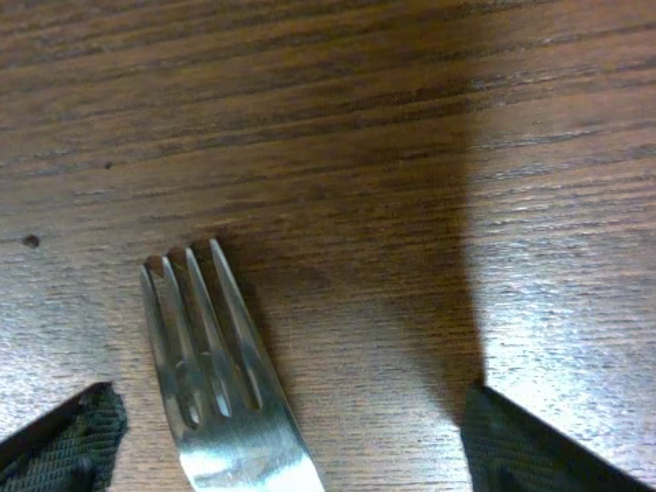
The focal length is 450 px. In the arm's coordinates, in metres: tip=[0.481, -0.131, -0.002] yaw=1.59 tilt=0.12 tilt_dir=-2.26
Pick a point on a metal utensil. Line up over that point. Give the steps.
Metal utensil: pixel (243, 453)
Spot straight below the gripper: (286, 407)
Error right in the image ≈ -0.008 m
Error up in the image ≈ -0.008 m
Image right, in the arm's axes = (cos(yaw), sin(yaw)) = (cos(1.59), sin(1.59)) = (-0.019, 1.000)
Image up, in the arm's axes = (-sin(yaw), cos(yaw)) = (-1.000, -0.019)
Move = error right * image right + error up * image up = -0.008 * (-0.019, 1.000) + (-0.008) * (-1.000, -0.019) = (0.008, -0.008) m
Goal = tip + move = (0.481, -0.131) + (0.008, -0.008) = (0.489, -0.139) m
Length of the move = sqrt(0.008^2 + (-0.008)^2) = 0.011 m
Already lined up (within 0.02 m)? 0.011 < 0.02, so yes
